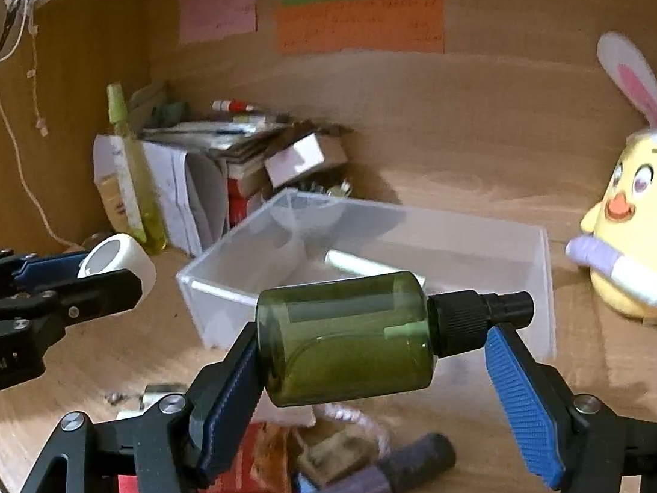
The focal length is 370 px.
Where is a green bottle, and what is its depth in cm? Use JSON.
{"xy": [358, 337], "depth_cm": 10.4}
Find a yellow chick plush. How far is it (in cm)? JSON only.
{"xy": [655, 232], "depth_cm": 23.6}
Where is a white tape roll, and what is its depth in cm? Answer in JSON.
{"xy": [120, 251], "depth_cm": 14.8}
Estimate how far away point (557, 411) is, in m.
0.07
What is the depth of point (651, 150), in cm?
24.9
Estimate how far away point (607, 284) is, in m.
0.28
